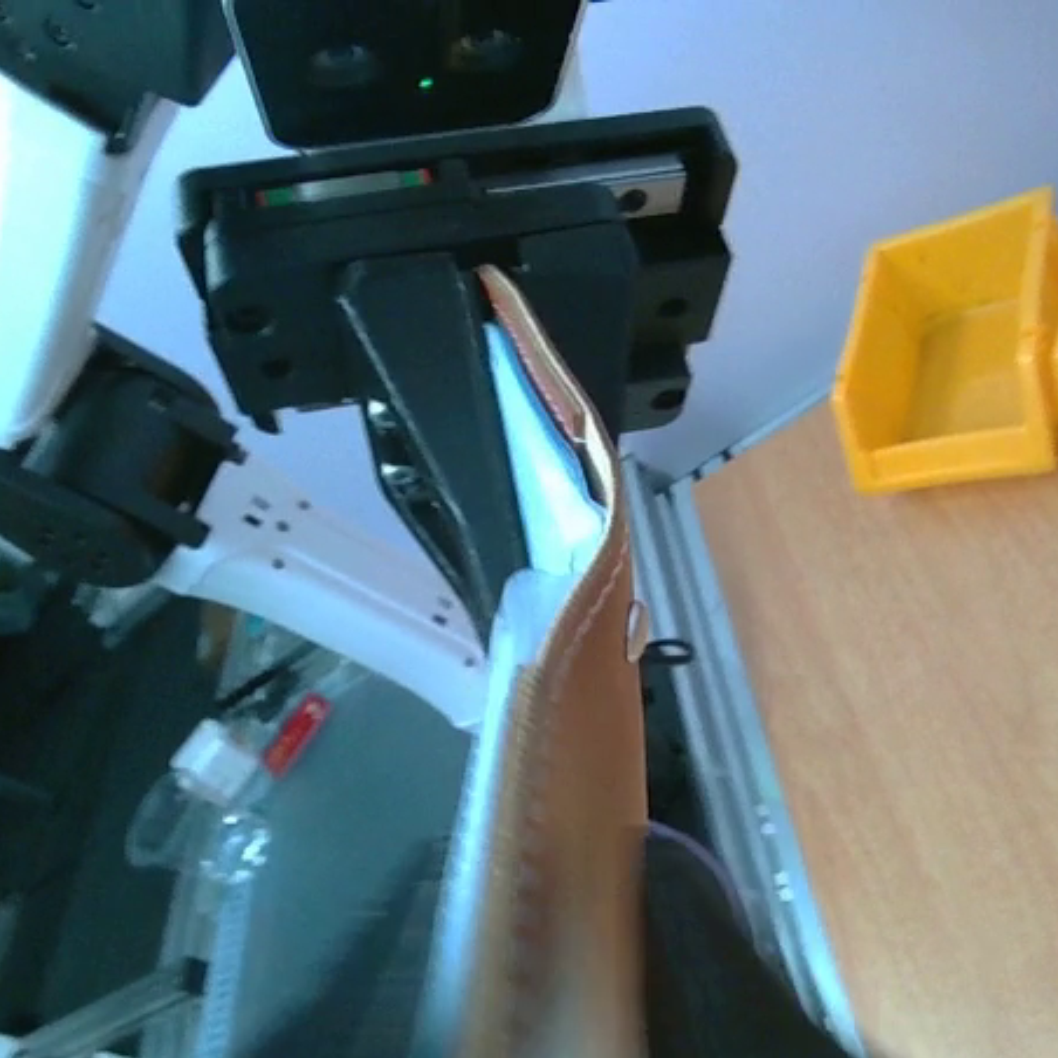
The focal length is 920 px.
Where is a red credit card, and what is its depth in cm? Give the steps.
Location: (303, 724)
Edge pixels: (269, 771), (322, 696)
Size in pixels = √((322 - 269)² + (771 - 696)²) = 92 px
Actual size ≈ 8.8 cm
Distance = focal length × actual size / size in pixels = 920 × 8.8 / 92 = 88.0 cm
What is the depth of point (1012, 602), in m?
0.509
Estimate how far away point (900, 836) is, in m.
0.480
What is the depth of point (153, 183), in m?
0.620
